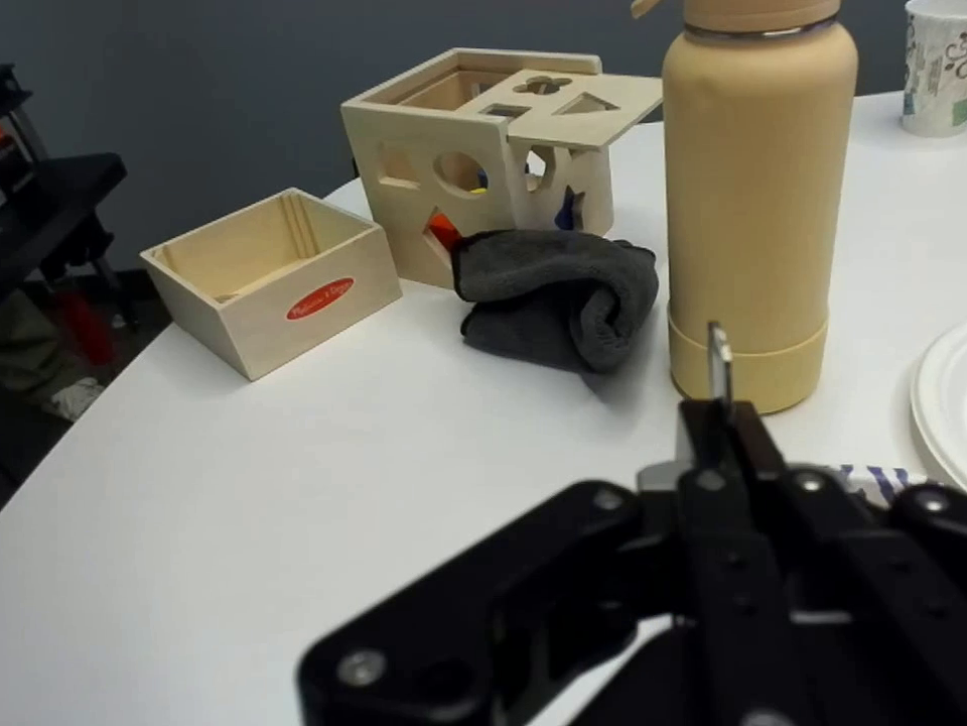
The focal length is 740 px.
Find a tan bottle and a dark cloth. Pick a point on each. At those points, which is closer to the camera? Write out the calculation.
Tan bottle: at (758, 67), depth ≈ 31.6 cm
Dark cloth: at (561, 285), depth ≈ 47.0 cm
Comparison: 31.6 < 47.0
Closer to the camera: tan bottle
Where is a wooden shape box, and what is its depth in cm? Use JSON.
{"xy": [266, 311], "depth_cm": 50.6}
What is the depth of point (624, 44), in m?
1.435
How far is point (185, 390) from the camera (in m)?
0.518
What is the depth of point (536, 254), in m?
0.490
